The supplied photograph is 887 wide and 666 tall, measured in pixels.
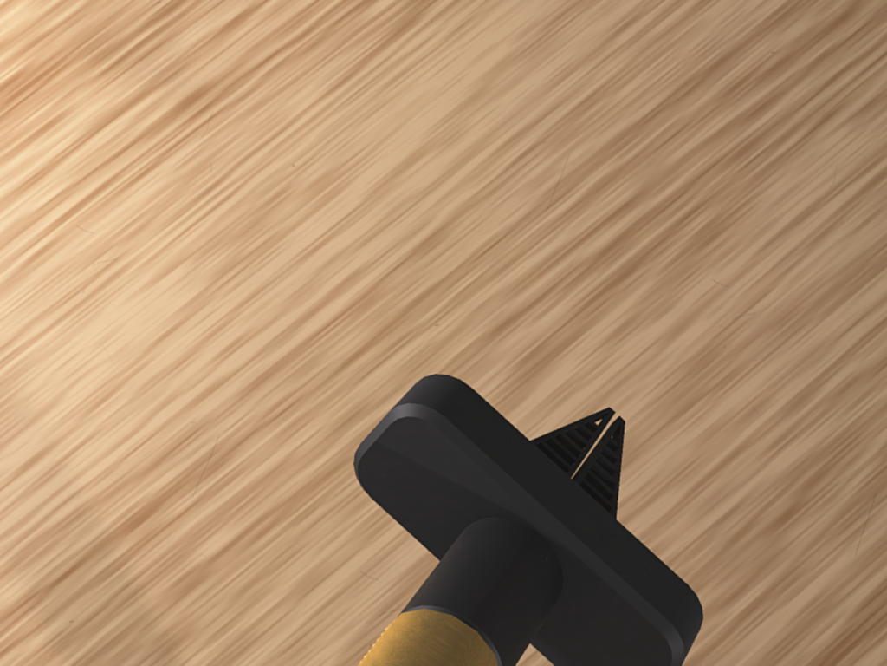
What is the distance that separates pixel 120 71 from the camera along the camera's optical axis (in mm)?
935

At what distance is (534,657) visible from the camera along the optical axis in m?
0.86

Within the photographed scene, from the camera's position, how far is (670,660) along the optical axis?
602 mm

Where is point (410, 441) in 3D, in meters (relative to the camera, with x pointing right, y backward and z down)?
(-0.012, -0.608, 0.039)

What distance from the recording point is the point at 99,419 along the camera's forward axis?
88.7 centimetres

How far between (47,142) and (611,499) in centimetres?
42.1

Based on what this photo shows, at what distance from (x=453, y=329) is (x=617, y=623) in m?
0.32

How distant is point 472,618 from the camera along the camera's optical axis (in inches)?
21.83

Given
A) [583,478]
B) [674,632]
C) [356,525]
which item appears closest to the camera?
[674,632]

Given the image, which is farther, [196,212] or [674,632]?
[196,212]

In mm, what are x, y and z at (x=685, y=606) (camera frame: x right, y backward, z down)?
(87, -610, 98)

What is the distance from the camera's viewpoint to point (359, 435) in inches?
34.82

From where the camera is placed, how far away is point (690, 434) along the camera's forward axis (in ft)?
2.90

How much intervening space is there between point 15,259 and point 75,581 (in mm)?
176

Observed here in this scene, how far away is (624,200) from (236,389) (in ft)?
0.76

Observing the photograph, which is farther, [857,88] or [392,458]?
[857,88]

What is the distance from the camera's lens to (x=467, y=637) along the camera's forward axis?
1.794ft

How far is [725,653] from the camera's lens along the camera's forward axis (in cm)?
85.6

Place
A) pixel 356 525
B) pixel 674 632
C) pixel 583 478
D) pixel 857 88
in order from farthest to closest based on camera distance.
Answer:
1. pixel 857 88
2. pixel 356 525
3. pixel 583 478
4. pixel 674 632

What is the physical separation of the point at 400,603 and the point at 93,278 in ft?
0.78

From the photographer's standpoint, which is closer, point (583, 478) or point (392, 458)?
point (392, 458)

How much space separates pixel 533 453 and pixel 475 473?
0.03m

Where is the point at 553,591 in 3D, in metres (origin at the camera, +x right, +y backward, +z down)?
(0.038, -0.594, 0.091)
